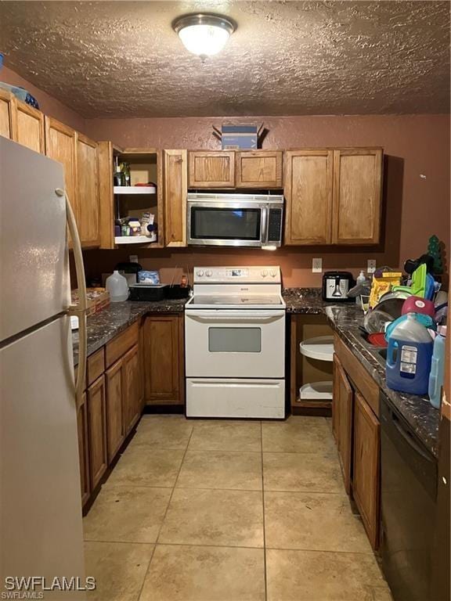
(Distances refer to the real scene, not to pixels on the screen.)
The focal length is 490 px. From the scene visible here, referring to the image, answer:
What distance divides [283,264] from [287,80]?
60.1 inches

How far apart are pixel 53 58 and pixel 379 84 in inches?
77.9

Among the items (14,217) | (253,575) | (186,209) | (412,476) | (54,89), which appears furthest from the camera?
(186,209)

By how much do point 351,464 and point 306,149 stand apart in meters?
2.34

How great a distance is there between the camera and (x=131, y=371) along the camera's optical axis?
3277 millimetres

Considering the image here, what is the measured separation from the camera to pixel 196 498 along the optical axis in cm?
258

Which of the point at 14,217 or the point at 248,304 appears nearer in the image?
the point at 14,217

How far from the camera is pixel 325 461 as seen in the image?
2990mm

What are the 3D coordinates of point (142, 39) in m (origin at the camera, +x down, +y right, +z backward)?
(-1.28, -0.41, -2.39)

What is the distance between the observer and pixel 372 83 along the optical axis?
3.08 metres

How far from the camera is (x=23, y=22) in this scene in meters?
2.17

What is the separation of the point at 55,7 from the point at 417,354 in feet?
6.50

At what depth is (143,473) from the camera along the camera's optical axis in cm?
285

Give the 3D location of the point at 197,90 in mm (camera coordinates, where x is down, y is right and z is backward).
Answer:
(-1404, -186, -3244)

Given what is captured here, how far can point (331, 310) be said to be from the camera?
3.35 metres

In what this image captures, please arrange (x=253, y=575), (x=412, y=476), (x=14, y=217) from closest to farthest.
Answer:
(x=14, y=217) < (x=412, y=476) < (x=253, y=575)

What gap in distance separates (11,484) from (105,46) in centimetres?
216

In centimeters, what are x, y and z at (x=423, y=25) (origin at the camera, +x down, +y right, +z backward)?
(-125, 90, -221)

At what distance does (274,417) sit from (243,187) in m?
1.77

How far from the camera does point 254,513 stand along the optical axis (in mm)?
2443

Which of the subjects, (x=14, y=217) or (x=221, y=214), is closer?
(x=14, y=217)

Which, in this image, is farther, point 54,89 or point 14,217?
point 54,89

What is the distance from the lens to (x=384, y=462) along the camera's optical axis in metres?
1.77
